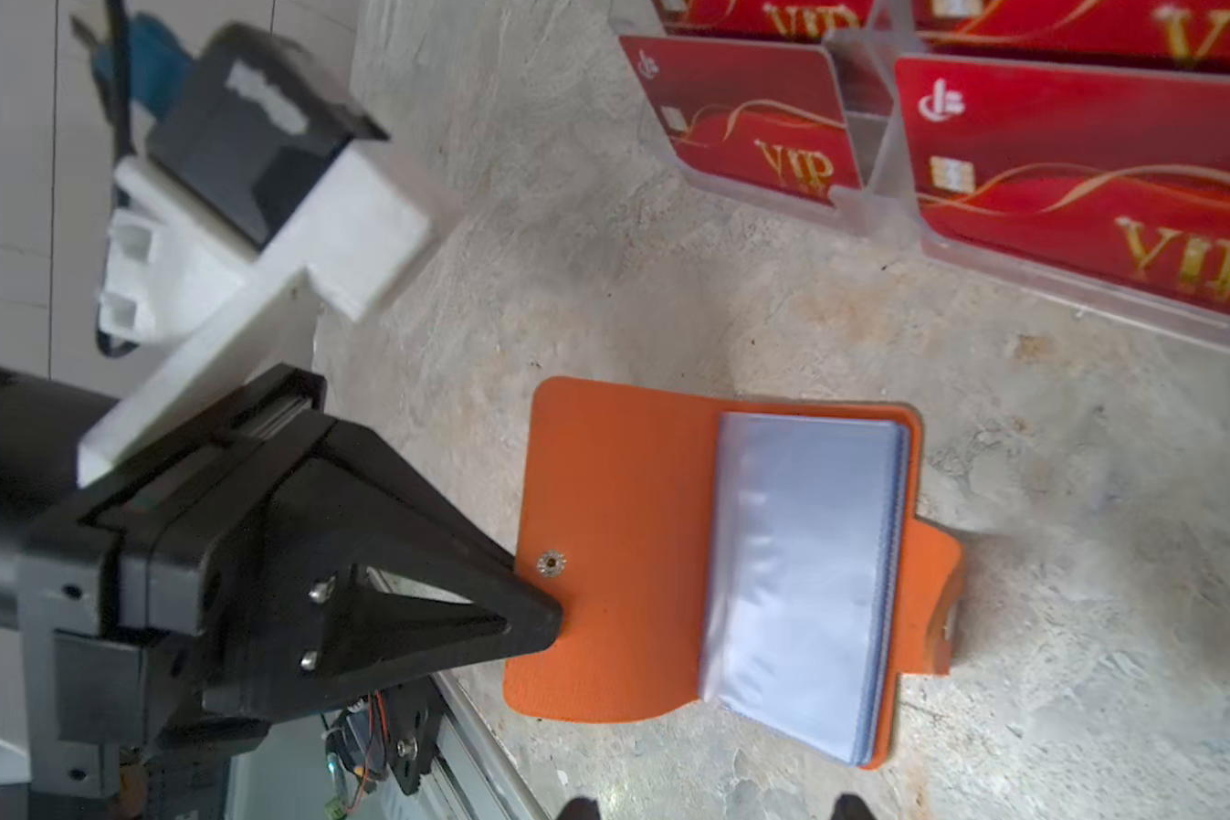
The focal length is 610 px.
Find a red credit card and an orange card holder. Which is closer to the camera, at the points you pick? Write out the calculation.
Red credit card: at (1204, 190), depth ~ 11.0 cm
Orange card holder: at (620, 448), depth ~ 18.1 cm
Comparison: 11.0 < 18.1
Closer to the camera: red credit card
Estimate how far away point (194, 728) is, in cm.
16.1
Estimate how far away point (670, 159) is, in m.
0.25
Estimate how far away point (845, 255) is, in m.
0.20
